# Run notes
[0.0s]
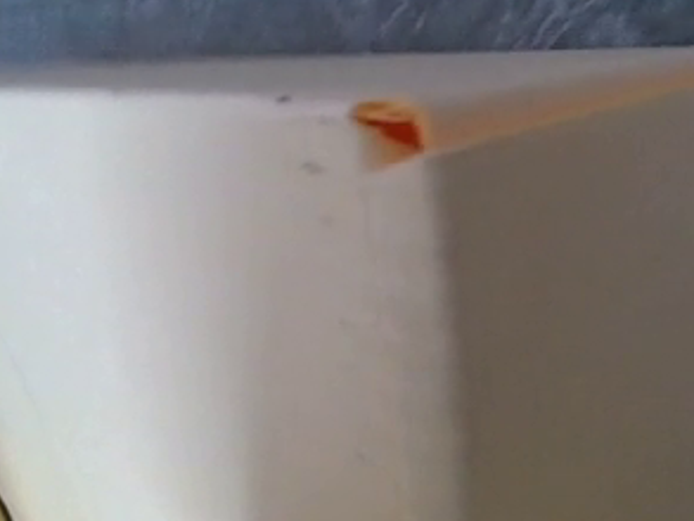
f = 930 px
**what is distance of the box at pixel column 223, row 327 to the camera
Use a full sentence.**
The depth at the box at pixel column 223, row 327 is 0.081 m.

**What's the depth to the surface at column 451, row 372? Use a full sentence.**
The image puts the surface at column 451, row 372 at a depth of 0.060 m.

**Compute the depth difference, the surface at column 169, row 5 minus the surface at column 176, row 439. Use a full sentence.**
From the camera, the surface at column 169, row 5 is more distant than the surface at column 176, row 439 by 0.065 m.

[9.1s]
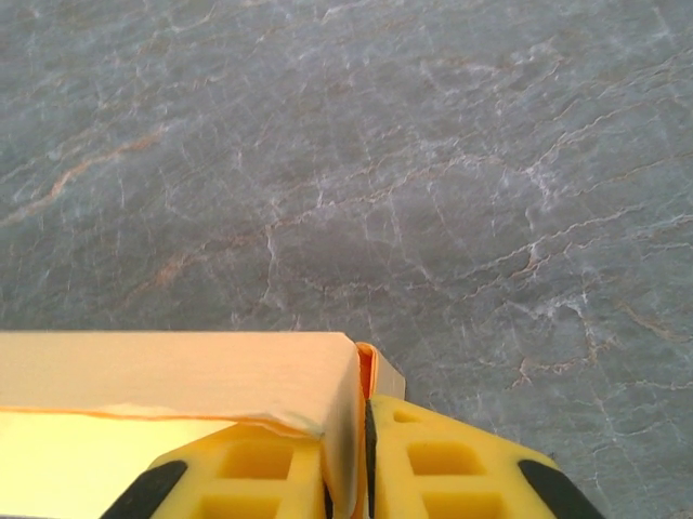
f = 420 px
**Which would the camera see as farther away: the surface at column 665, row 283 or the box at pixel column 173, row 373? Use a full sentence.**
Between the surface at column 665, row 283 and the box at pixel column 173, row 373, the greater distance from the camera belongs to the surface at column 665, row 283.

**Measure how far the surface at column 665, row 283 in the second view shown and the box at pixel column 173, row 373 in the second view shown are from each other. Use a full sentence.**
The estimated distance from the box at pixel column 173, row 373 in the second view shown to the surface at column 665, row 283 in the second view shown is 0.209 m.

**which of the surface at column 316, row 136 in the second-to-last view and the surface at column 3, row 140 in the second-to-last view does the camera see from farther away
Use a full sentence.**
Between the surface at column 316, row 136 in the second-to-last view and the surface at column 3, row 140 in the second-to-last view, the greater distance from the camera belongs to the surface at column 3, row 140 in the second-to-last view.

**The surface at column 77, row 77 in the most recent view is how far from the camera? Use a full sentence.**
Measured from the camera, the surface at column 77, row 77 in the most recent view is 0.318 m away.

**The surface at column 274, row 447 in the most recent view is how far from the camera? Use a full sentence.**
The surface at column 274, row 447 in the most recent view appears at a camera distance of 0.069 m.

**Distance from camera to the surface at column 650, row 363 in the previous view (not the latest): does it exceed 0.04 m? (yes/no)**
yes

